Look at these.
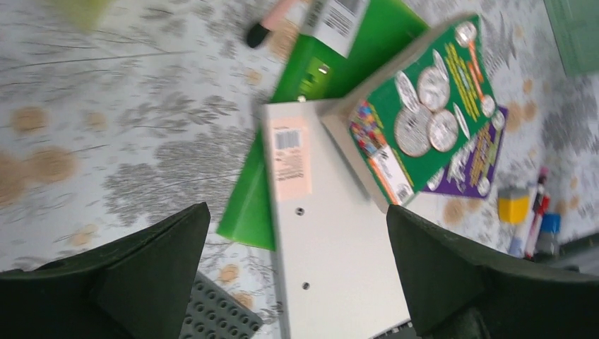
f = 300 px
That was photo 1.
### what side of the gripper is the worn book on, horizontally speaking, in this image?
right

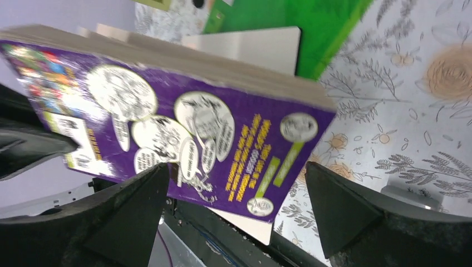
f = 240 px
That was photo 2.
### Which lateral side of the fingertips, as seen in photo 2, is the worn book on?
left

